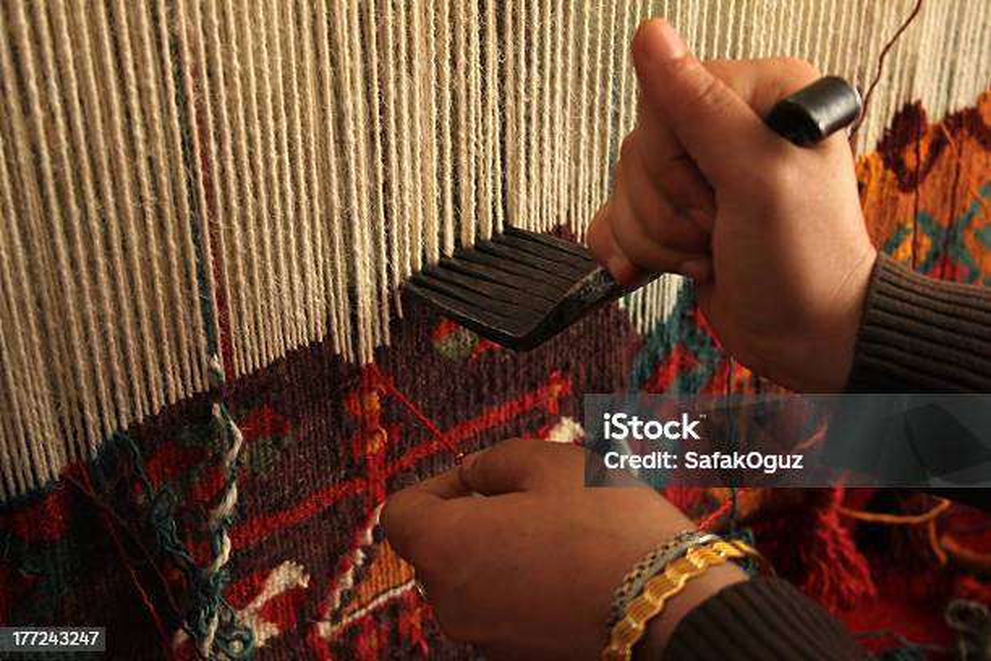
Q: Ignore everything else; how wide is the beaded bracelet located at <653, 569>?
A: Around 8 mm
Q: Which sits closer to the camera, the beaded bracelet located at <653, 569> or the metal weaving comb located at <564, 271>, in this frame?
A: The beaded bracelet
